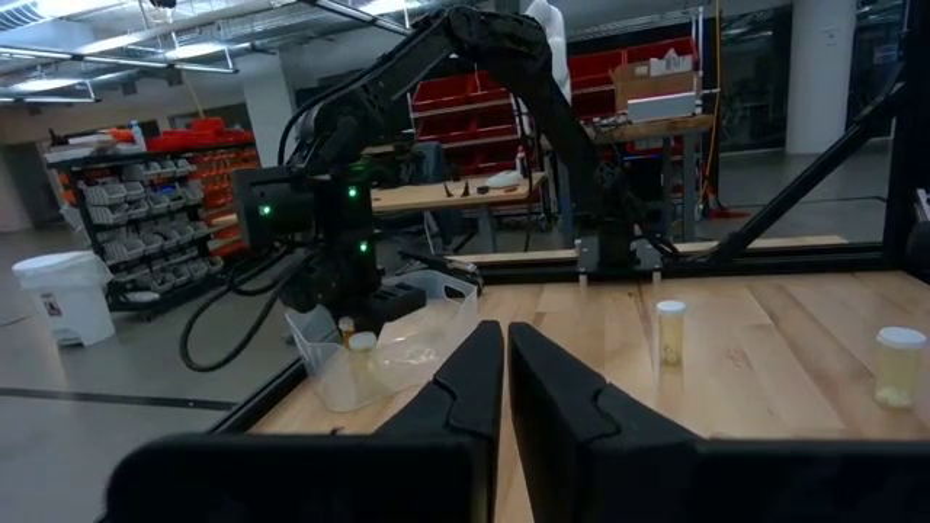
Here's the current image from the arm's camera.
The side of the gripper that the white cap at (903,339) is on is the right.
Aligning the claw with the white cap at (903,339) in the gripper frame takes 32.6 centimeters right and 12.2 centimeters down.
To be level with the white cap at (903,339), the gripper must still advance 22.5 centimeters.
